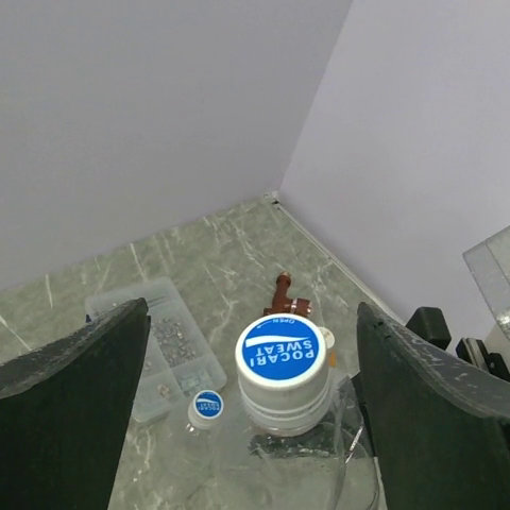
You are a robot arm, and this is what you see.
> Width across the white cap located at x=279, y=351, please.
3 centimetres
